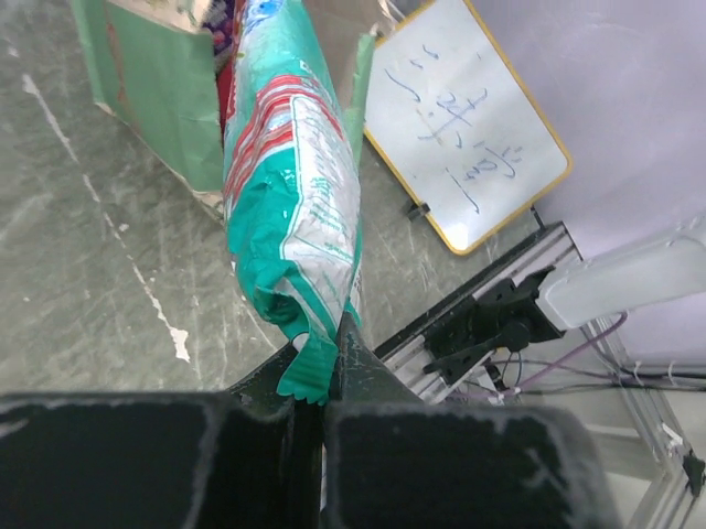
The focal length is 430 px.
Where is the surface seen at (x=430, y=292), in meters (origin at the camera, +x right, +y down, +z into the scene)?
(0.110, 0.035, 0.604)

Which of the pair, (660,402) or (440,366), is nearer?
(440,366)

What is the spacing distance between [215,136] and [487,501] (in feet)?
1.000

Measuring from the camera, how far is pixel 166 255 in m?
0.448

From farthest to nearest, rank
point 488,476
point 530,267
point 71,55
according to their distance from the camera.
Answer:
point 530,267 → point 71,55 → point 488,476

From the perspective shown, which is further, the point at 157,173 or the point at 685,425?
the point at 685,425

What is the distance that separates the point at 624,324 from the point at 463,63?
21.77 inches

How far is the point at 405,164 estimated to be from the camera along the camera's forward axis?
0.583 meters

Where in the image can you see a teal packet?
[292,187]

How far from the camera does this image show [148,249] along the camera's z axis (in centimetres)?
44.1

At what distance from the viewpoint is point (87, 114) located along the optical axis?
440 mm

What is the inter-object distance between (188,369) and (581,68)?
68.5 centimetres

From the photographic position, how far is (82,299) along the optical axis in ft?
1.325

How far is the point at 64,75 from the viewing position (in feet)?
1.434

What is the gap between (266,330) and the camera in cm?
48.3

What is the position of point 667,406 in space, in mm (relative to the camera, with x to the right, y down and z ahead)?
(586, 257, 792)

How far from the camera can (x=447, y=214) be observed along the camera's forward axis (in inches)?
23.53

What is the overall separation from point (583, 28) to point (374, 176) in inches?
14.88
